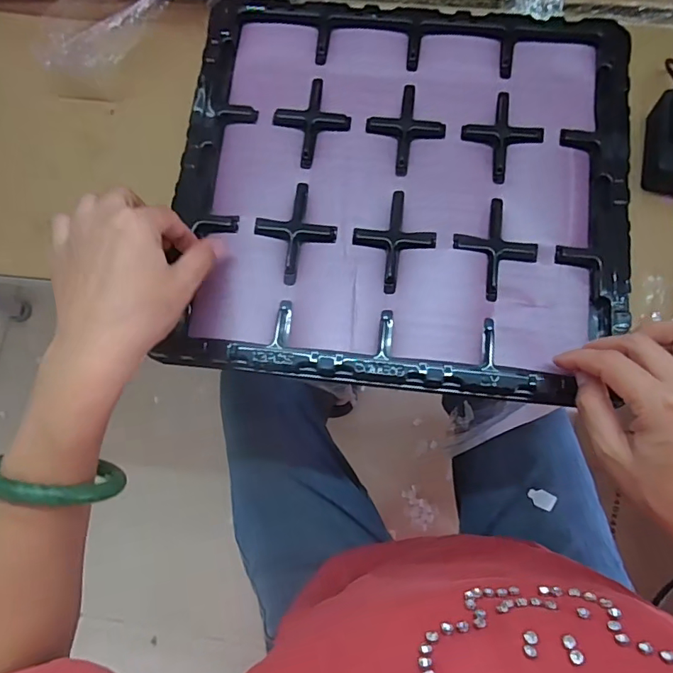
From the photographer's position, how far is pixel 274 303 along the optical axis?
15.46 inches

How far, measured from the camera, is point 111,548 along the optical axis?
1.019 meters

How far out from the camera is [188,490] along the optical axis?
1.130 meters

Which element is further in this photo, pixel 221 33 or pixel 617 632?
pixel 221 33

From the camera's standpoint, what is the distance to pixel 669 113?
40.5 cm

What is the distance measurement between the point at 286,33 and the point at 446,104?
6.34 inches

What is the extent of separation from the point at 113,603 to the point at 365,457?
59.6 cm

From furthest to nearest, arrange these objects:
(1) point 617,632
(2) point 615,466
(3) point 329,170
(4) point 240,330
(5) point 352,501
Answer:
(5) point 352,501, (3) point 329,170, (4) point 240,330, (2) point 615,466, (1) point 617,632

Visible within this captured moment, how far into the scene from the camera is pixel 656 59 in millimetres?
435

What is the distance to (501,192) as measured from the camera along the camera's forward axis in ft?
1.340

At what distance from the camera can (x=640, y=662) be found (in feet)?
0.754

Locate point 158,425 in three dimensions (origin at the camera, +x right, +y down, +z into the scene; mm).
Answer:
(-407, 205, 1123)

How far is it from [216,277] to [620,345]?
11.86 inches

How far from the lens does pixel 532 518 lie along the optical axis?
52.1cm

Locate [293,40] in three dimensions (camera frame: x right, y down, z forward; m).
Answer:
(-0.039, -0.268, 0.456)

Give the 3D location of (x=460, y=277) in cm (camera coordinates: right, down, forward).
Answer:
(9.9, -4.6, 38.6)

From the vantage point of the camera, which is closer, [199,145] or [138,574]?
[199,145]

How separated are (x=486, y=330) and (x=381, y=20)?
0.298 m

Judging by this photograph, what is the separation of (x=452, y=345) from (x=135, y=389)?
2.999ft

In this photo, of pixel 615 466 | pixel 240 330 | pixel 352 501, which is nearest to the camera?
pixel 615 466

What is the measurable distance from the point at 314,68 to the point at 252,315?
23.6 cm

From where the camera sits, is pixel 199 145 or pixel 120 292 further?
pixel 199 145

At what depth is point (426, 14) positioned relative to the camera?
0.444 metres
